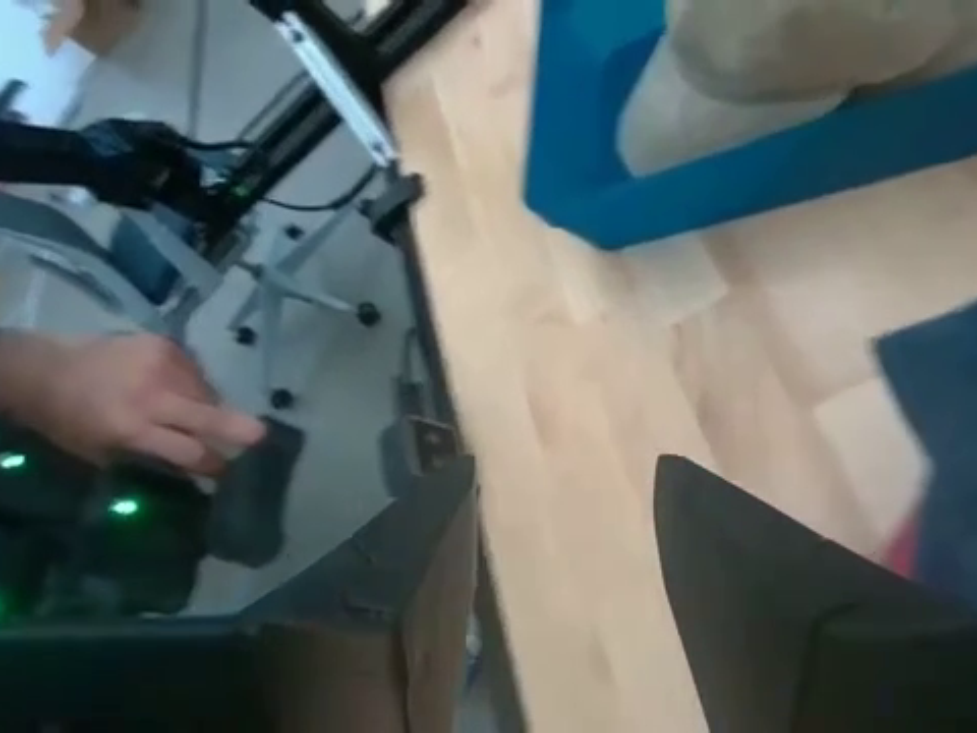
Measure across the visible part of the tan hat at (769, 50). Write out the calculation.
True span ≈ 11.6 cm
Edge pixels: (674, 50), (939, 50)
Apparent span = 939 − 674 = 265 px
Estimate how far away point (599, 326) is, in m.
0.409
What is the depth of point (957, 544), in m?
0.203
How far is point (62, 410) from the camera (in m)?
0.331
